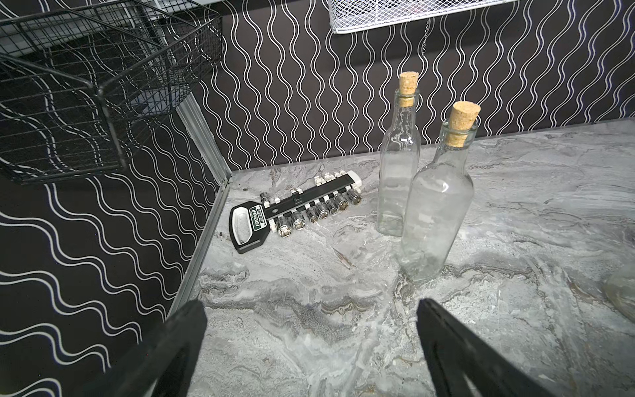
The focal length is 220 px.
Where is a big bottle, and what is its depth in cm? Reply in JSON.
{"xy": [402, 138], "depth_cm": 31.1}
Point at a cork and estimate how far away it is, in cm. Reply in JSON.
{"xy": [408, 77], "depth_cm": 26.8}
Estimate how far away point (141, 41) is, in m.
0.43
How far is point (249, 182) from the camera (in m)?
0.63
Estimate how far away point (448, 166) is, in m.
0.24
